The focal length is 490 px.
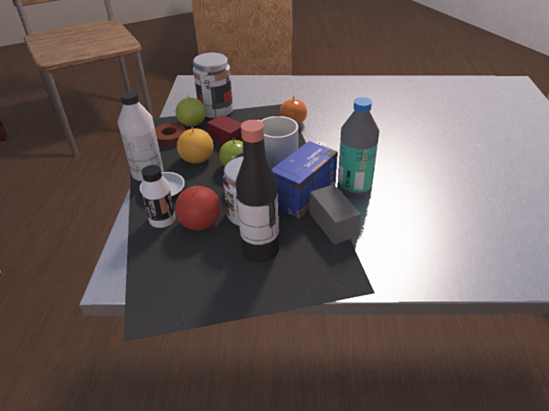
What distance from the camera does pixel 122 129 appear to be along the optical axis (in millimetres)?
883

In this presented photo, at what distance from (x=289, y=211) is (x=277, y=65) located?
2.030 m

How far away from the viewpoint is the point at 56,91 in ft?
7.082

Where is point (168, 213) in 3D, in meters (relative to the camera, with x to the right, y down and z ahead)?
(-0.178, 0.014, 0.834)

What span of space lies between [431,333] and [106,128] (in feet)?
6.197

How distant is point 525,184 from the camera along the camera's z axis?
90.8cm

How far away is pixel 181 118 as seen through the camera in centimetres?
106.9

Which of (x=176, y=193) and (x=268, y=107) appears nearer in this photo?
(x=176, y=193)

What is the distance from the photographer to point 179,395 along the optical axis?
141.3cm

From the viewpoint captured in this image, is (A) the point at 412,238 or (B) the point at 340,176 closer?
(A) the point at 412,238

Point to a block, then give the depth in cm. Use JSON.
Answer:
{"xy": [225, 129], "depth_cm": 101.7}

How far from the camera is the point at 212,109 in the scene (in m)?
1.103

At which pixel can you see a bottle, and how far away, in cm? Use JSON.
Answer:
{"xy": [358, 151], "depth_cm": 82.3}

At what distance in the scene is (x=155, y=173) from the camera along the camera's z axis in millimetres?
788

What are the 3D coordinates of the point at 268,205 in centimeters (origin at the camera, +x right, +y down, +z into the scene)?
(-0.8, -0.1, 70.5)

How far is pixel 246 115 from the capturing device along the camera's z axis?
113.4 centimetres

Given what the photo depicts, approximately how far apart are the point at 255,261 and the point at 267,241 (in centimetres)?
4.6

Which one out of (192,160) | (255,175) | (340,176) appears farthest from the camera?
(192,160)

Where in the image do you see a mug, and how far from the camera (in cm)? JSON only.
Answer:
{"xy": [280, 144], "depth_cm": 92.3}

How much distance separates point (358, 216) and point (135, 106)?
43.2 cm
